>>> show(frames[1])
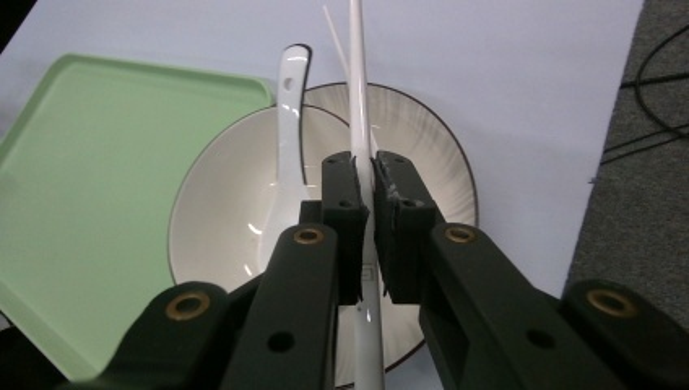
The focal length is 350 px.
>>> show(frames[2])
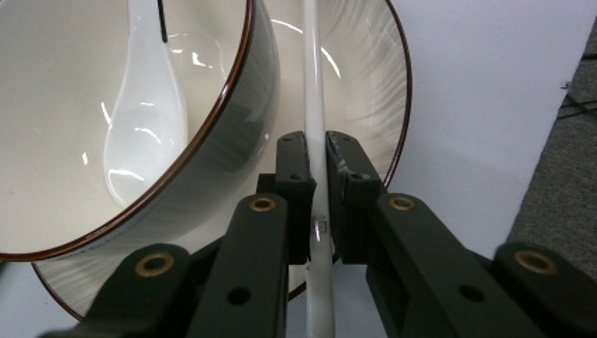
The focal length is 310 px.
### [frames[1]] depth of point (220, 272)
7.7 inches

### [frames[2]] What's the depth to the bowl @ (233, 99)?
2.8 inches

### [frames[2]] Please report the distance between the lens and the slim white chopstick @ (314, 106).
4.1 inches

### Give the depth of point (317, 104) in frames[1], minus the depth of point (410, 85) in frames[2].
5.6 inches

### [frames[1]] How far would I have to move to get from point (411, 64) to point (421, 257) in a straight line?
8.0 inches

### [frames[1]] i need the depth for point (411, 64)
9.9 inches

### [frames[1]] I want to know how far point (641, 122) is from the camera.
32.2 inches

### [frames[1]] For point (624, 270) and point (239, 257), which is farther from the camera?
Point (624, 270)

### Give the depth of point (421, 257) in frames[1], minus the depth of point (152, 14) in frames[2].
-1.0 inches

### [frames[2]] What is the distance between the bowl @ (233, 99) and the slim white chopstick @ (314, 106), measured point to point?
1.6 inches

